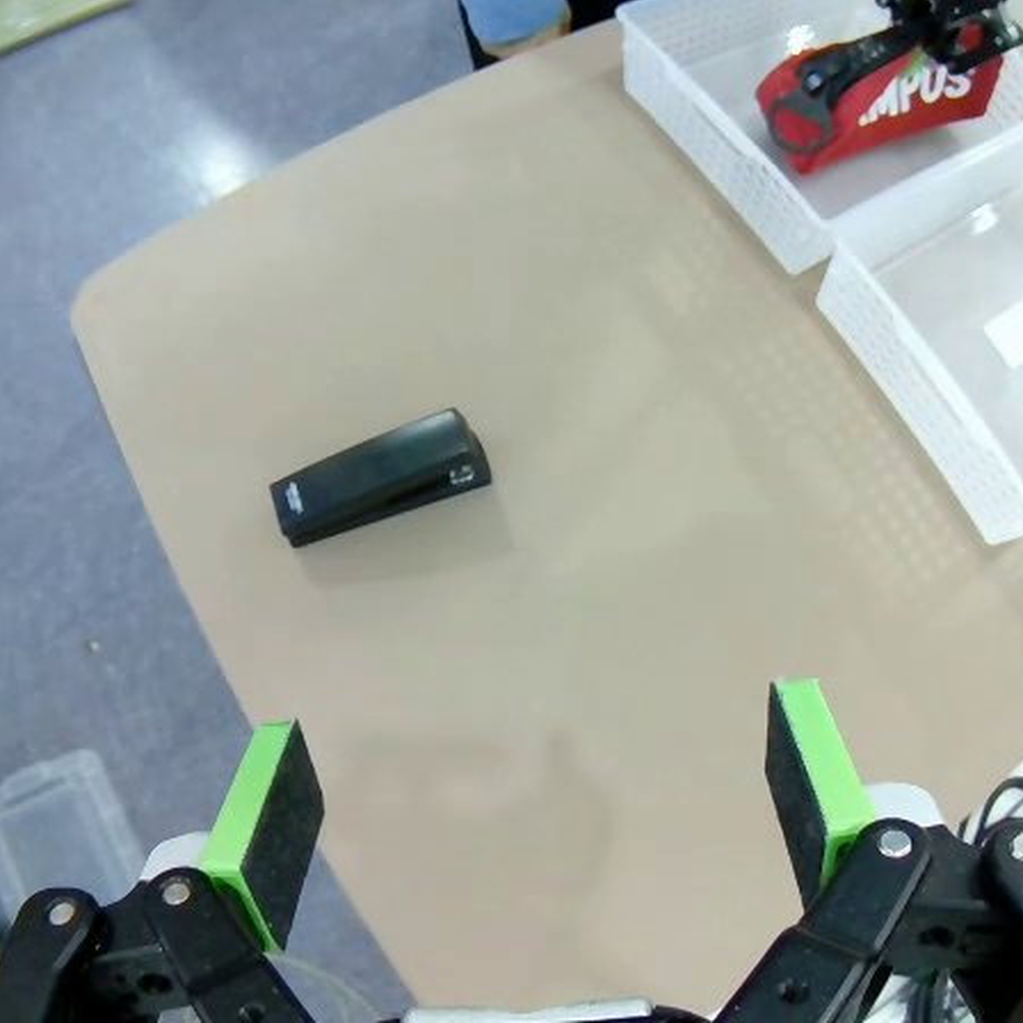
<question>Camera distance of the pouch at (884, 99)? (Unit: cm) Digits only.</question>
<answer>47.2</answer>
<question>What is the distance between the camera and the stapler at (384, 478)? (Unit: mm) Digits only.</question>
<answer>430</answer>
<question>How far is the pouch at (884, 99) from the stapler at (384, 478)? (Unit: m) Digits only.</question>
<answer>0.417</answer>
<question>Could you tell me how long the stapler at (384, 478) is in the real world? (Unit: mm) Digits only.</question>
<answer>115</answer>
